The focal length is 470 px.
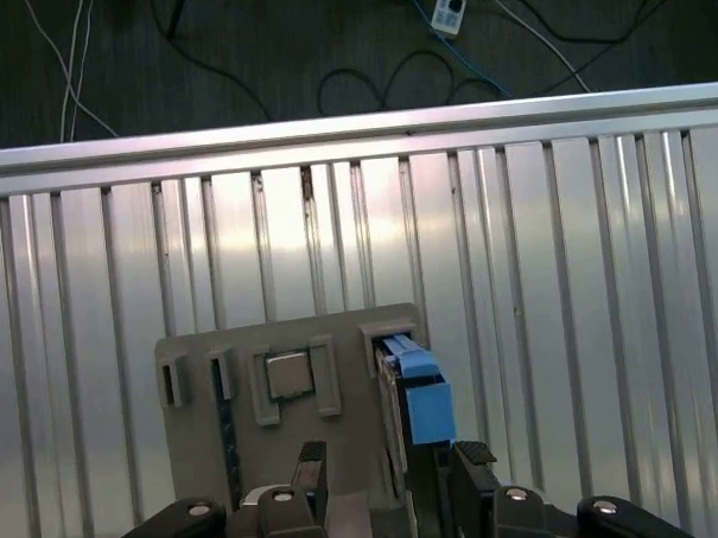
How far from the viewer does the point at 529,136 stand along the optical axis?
386 mm

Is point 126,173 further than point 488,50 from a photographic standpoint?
No

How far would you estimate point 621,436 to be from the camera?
37.6cm

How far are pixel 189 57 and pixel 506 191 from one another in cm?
112.0

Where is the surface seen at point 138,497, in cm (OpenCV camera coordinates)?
(-17.4, 18.1, 36.5)

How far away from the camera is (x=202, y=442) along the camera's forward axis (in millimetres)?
358

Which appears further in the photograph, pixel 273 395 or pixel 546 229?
pixel 546 229

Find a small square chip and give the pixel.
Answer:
(288,376)

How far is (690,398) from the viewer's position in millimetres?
379

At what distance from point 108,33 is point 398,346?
1.332 meters

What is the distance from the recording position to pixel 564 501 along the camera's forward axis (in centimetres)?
37.1

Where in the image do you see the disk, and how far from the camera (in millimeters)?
(415, 397), 214 millimeters

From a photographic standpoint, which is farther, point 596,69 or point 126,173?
point 596,69

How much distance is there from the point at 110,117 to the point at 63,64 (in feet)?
0.621

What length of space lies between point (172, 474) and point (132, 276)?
157mm

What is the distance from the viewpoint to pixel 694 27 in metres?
1.295

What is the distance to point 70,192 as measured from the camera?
14.67 inches

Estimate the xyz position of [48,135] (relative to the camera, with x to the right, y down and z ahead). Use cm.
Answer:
(-80.0, -34.4, 121.1)

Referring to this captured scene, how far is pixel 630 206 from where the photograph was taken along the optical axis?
387mm
